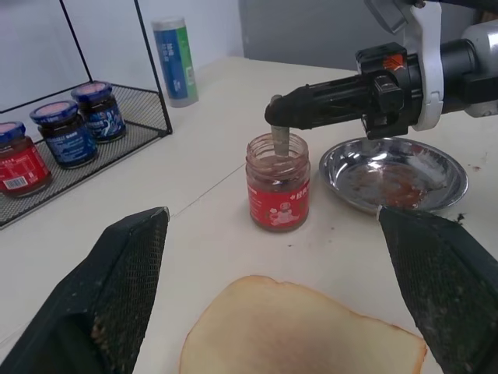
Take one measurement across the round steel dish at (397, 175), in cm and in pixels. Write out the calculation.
Physical span: about 13.5 cm
Opposite edges: (323, 175), (466, 175)
Span in pixels = 466 - 323 = 143 px
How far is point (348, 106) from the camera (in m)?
0.214
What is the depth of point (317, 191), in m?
0.336
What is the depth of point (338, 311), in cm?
21.2
